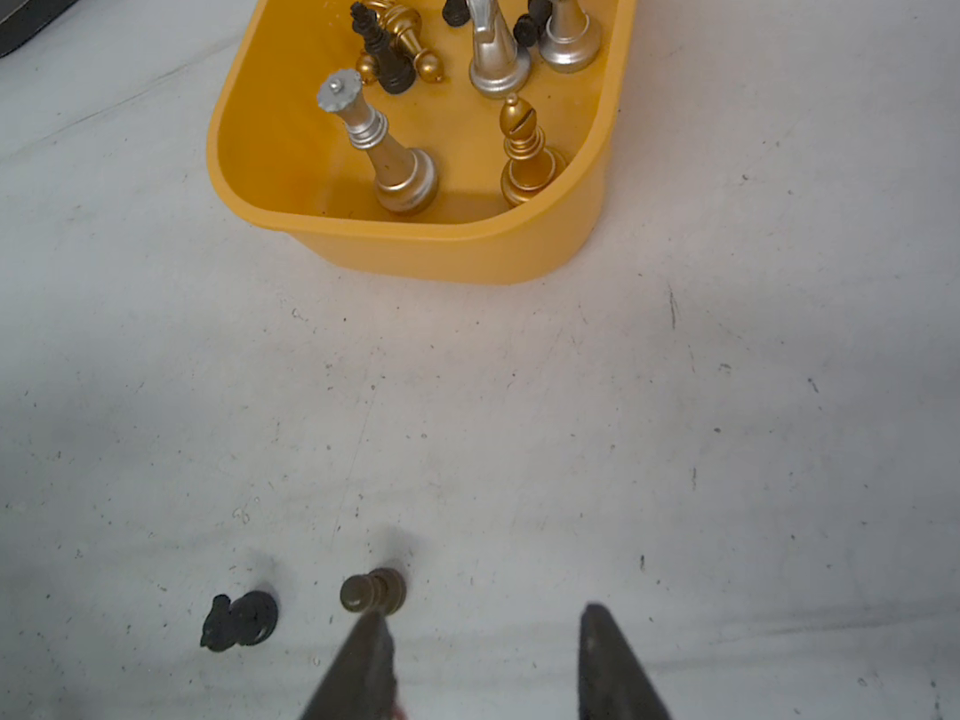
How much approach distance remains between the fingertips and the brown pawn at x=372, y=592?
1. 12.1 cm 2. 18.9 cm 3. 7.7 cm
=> 3
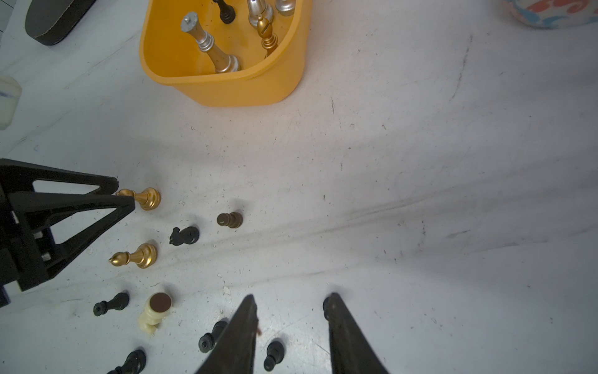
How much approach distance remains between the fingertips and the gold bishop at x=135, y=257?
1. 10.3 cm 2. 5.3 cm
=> 1
